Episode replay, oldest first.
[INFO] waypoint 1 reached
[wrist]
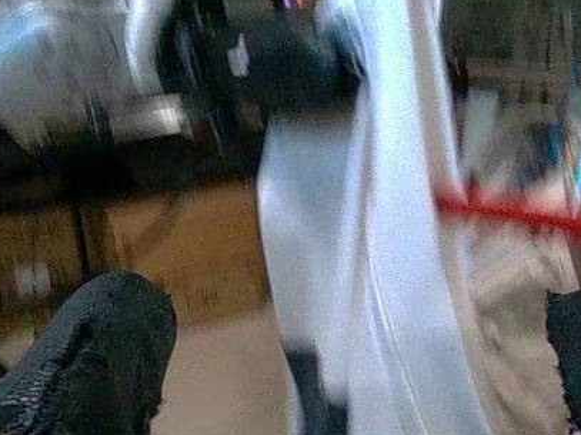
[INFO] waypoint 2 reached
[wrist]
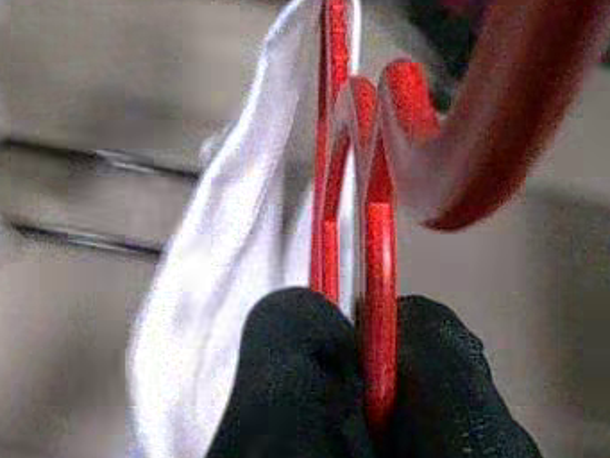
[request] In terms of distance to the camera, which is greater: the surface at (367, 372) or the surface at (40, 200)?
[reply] The surface at (40, 200)
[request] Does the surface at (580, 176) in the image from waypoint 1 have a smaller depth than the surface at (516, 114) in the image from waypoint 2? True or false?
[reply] False
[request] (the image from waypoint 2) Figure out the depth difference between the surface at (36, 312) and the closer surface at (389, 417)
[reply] 31.5 in
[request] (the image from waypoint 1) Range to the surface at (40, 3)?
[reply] 10.7 in
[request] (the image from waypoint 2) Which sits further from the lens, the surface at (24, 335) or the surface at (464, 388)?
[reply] The surface at (24, 335)
